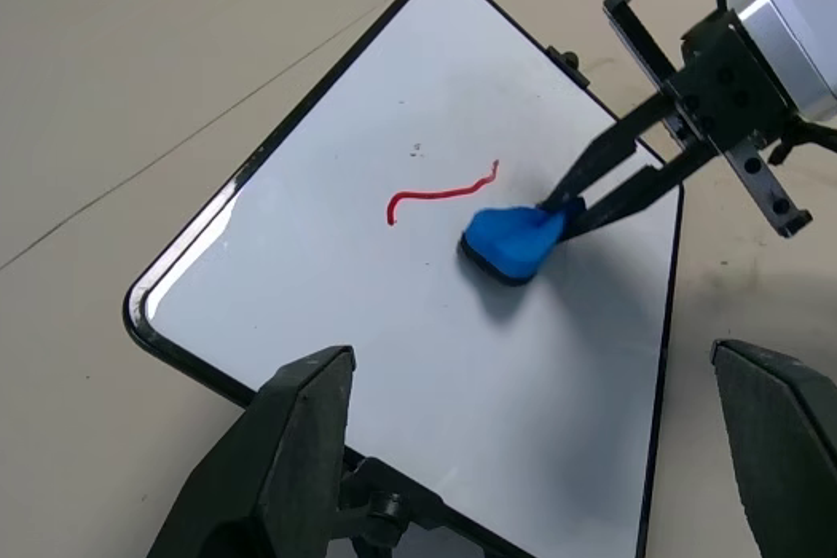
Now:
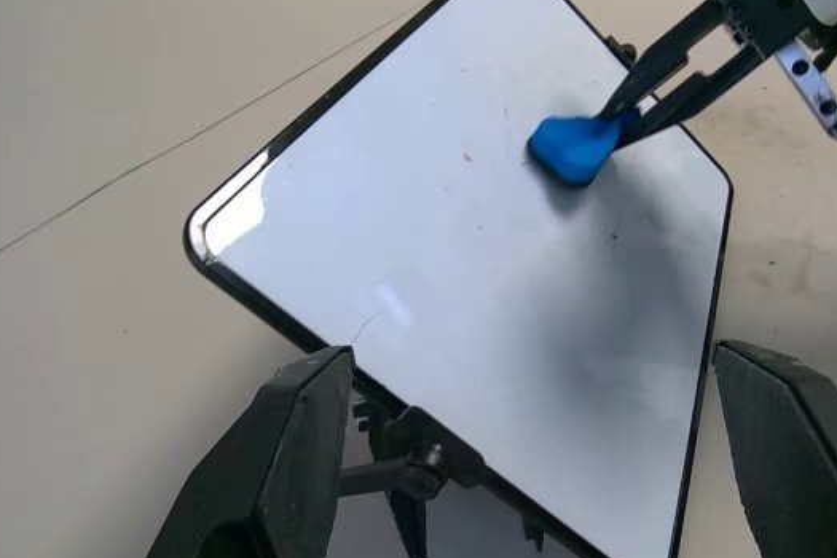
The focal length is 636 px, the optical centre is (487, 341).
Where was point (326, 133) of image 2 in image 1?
[263, 188]
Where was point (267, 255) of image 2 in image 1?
[212, 321]
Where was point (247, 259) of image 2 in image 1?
[193, 329]
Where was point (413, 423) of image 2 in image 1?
[371, 473]
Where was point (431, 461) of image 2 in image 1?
[389, 511]
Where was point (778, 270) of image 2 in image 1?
[731, 269]
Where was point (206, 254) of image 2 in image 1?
[147, 331]
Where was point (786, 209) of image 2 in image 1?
[736, 206]
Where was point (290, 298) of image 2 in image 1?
[237, 364]
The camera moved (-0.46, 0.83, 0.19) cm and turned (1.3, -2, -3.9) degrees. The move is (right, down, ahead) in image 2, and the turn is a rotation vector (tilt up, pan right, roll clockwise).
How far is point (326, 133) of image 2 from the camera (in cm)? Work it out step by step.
Same point in image 1: (263, 188)
Lens distortion: small
With the camera's turn undone = (263, 188) rotated by (-1.3, 2, 3.9) degrees = (299, 191)
Shift in y = 191 - 133 = 58 px
Pixels from centre = 191 - 341 = -150 px
Depth = (focal length * move down - pixels from centre * move ahead) / shift = (636 * 0.83 - (-150) * 0.19) / 58 = (527.88 - (-28.5)) / 58 = 556.38 / 58 = 9.6 cm
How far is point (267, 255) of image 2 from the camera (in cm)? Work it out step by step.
Same point in image 1: (212, 321)
Lens distortion: small
With the camera's turn undone = (212, 321) rotated by (-1.3, 2, 3.9) degrees = (240, 318)
Shift in y = 318 - 255 = 63 px
Pixels from centre = 318 - 341 = -23 px
Depth = (focal length * move down - pixels from centre * move ahead) / shift = (636 * 0.83 - (-23) * 0.19) / 63 = (527.88 - (-4.37)) / 63 = 532.25 / 63 = 8.4 cm
